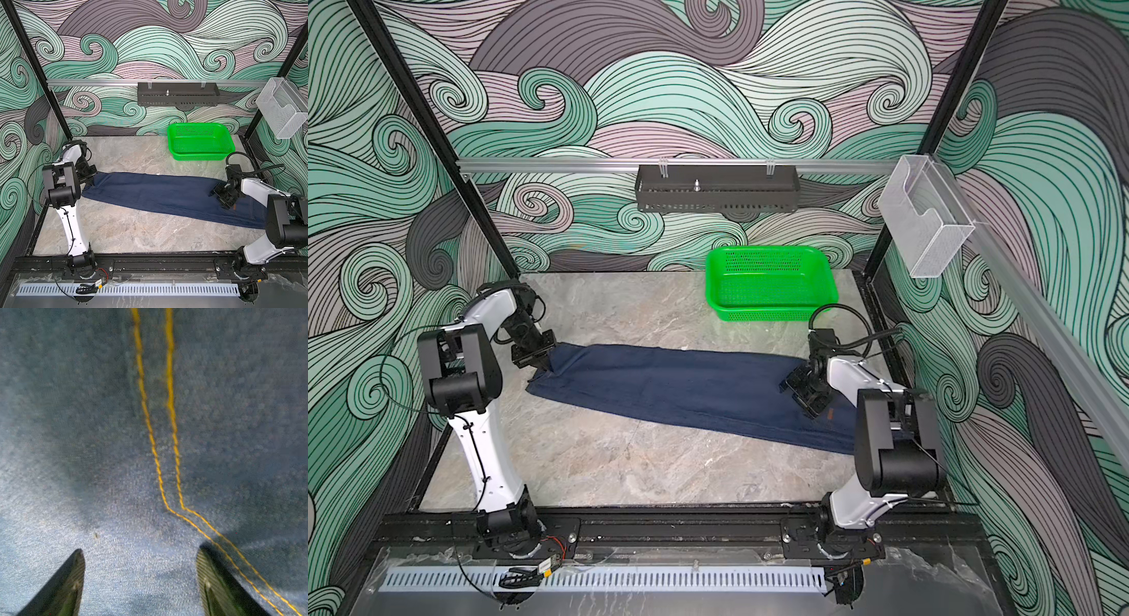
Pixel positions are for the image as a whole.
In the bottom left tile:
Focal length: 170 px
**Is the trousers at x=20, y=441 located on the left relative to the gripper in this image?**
yes

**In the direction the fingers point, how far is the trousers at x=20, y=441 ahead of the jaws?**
2.3 cm

